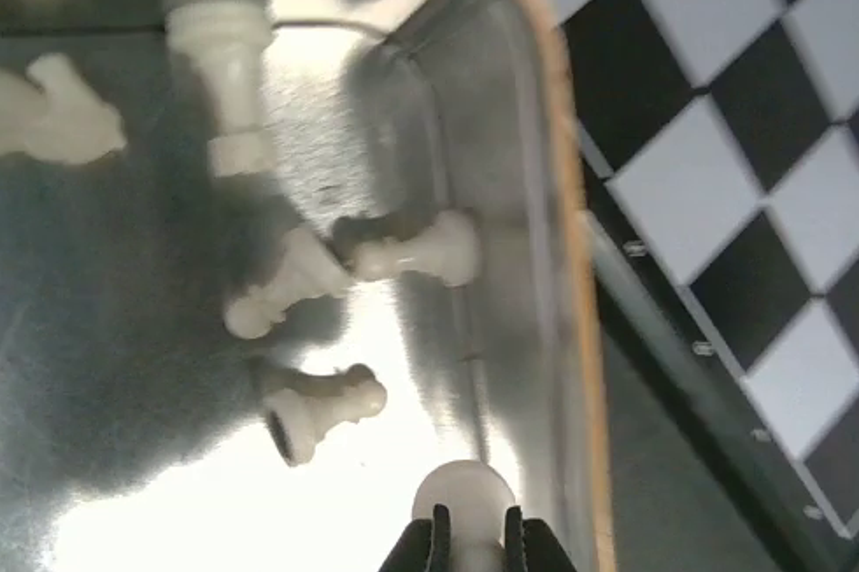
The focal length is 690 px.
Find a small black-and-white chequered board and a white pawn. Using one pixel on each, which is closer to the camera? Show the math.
Small black-and-white chequered board: at (802, 67), depth ≈ 16.8 cm
White pawn: at (444, 251), depth ≈ 13.5 cm
Compare the depths: 13.5 < 16.8
Closer: white pawn
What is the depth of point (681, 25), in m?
0.15
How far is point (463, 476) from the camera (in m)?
0.11
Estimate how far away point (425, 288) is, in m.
0.15
